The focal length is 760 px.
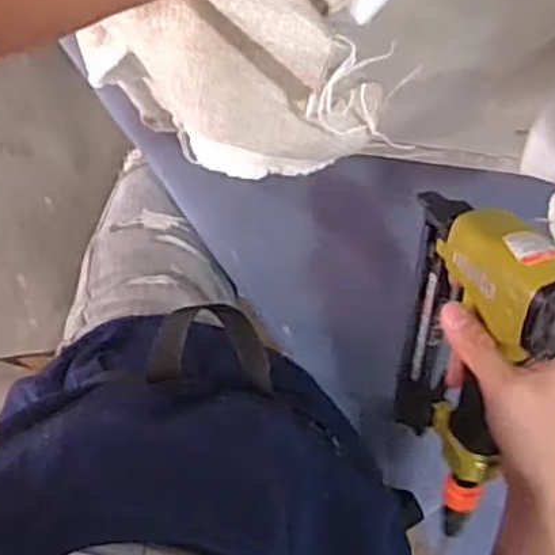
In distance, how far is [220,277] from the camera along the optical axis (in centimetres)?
69.6

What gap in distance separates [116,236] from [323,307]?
0.190 metres

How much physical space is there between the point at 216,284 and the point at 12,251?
0.854 metres

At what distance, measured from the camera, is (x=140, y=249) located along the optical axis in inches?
26.87

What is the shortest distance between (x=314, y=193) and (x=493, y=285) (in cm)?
30.3

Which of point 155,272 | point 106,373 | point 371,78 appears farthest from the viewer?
point 155,272

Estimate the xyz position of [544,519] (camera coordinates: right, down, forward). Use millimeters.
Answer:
(153, 138, 407)

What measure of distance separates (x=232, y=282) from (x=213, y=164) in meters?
0.341

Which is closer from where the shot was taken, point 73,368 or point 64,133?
point 73,368

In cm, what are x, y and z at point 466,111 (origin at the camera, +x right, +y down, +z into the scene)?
(12.8, -11.1, 52.0)

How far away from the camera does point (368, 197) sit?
67.3 cm

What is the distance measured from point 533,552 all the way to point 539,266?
0.559 feet

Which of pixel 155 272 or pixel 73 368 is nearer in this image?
pixel 73 368

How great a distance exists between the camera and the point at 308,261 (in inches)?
26.89

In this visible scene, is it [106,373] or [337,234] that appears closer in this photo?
[106,373]

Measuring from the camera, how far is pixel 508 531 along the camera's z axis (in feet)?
1.438

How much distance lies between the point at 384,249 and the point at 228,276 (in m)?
0.141

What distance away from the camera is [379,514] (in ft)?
1.529

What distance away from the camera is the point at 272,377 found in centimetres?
53.5

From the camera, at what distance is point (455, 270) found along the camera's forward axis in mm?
432

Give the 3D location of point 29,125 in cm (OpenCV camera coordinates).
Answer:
(-41.7, -25.1, 141.7)

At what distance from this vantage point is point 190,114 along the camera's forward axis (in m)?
0.349

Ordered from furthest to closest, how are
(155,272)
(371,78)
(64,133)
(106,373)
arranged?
(64,133), (155,272), (106,373), (371,78)
